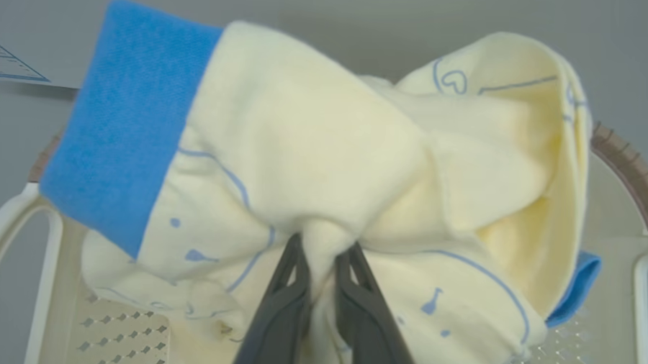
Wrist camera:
camera range to the surface at <613, 190>:
15.1 cm
farther of the surface at <405, 17> and the surface at <4, 181>:
The surface at <4, 181>
far object the surface at <623, 321> vs the surface at <363, 62>:
The surface at <363, 62>
